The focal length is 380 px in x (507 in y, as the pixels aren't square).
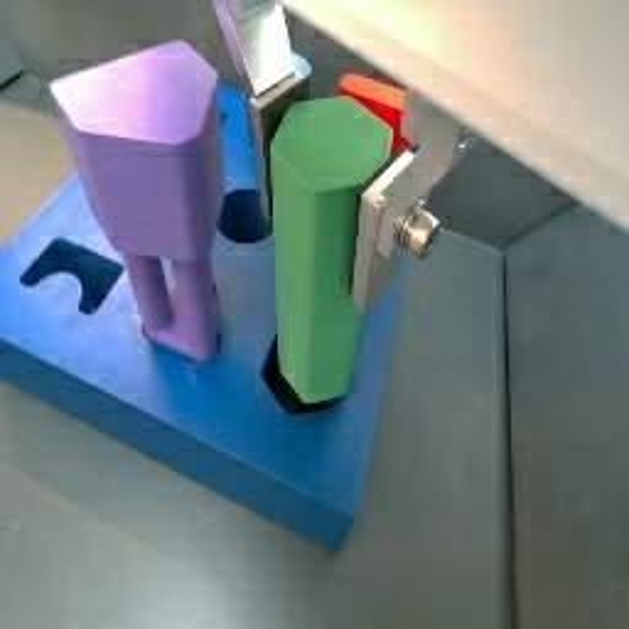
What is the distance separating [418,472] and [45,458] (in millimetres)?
220

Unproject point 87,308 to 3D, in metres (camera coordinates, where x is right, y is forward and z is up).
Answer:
(-0.128, 0.221, 0.003)

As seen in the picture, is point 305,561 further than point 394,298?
No

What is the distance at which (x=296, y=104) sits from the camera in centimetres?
13.0

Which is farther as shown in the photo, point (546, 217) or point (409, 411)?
point (546, 217)

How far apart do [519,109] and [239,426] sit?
15.4 centimetres

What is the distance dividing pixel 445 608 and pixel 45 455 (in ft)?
0.761

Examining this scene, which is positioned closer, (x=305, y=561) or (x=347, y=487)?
(x=347, y=487)

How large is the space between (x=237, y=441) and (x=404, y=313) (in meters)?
0.163

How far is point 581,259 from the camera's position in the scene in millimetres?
271

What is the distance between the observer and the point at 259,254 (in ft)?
0.790

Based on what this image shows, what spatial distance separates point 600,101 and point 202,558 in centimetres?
21.2

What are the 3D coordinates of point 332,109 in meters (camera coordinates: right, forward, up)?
(0.009, 0.130, 0.052)

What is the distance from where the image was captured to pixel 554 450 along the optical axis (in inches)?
8.72

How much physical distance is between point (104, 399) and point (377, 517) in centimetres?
15.6

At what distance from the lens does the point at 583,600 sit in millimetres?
180

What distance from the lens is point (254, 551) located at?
0.205 metres

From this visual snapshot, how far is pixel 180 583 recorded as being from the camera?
0.639 feet

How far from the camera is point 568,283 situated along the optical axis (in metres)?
0.269

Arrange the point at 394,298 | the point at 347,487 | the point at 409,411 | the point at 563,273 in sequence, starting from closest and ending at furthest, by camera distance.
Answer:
the point at 347,487 → the point at 394,298 → the point at 409,411 → the point at 563,273

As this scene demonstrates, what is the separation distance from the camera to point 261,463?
0.178 metres

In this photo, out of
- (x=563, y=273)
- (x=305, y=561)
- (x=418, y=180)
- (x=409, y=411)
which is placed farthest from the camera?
(x=563, y=273)

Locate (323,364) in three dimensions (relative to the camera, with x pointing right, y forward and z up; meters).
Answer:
(0.007, 0.166, -0.016)
